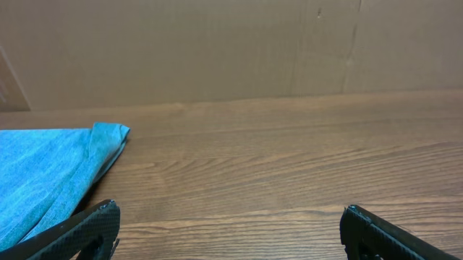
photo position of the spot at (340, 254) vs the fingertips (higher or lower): Lower
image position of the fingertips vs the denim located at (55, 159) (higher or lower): Lower
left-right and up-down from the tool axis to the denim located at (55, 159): Left by 26.7 cm; down by 12.2 cm
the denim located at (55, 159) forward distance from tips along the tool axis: 22.5 cm
